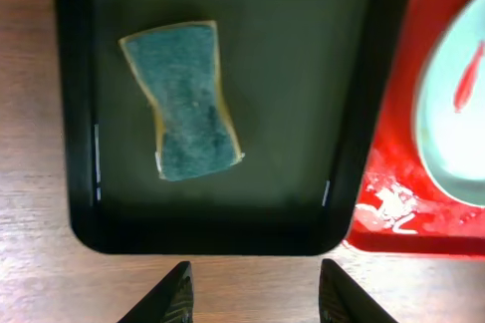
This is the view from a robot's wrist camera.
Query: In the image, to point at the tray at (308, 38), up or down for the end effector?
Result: Needs to go up.
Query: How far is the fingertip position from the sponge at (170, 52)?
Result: Approximately 14.1 cm.
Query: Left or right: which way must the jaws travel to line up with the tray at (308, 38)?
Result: Right, as far as I can tell.
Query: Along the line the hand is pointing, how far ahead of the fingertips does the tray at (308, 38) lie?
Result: Around 16.1 cm forward.
